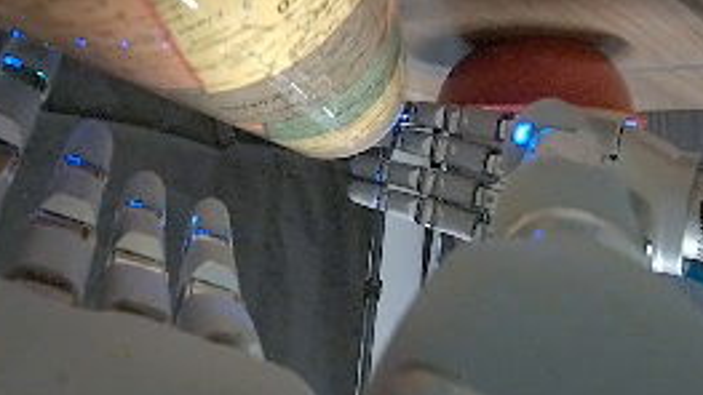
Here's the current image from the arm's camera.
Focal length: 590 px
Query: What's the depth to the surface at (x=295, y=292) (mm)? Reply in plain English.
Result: The distance from the camera to the surface at (x=295, y=292) is 946 mm.
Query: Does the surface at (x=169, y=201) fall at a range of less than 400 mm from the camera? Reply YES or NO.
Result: NO
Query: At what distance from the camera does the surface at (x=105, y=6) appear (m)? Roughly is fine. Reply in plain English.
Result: From where the picture was taken, the surface at (x=105, y=6) is about 0.09 m away.
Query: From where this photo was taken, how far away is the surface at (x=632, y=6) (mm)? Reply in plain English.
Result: The estimated depth of the surface at (x=632, y=6) from the camera is 395 mm.
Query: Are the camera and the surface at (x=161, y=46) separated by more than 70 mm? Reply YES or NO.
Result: YES
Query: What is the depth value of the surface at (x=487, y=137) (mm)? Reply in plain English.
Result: From the viewpoint of this photo, the surface at (x=487, y=137) is 401 mm away.
